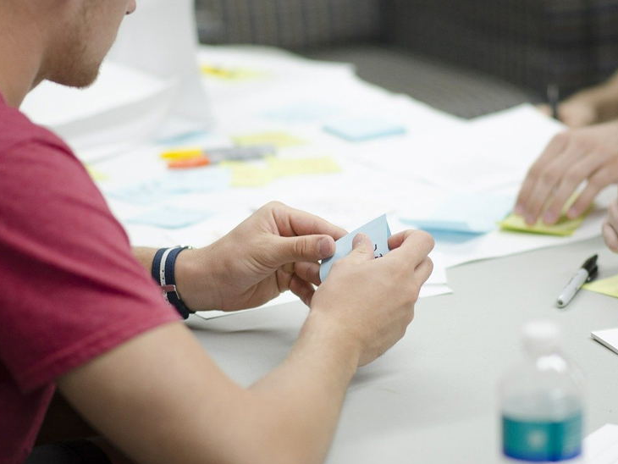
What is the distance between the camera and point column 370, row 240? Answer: ~106.1 centimetres
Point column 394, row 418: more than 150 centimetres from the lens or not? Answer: no
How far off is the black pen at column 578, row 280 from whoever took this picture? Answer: ~117.0 centimetres
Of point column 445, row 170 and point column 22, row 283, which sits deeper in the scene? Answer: point column 445, row 170
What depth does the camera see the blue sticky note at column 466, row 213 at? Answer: ~133.7 centimetres
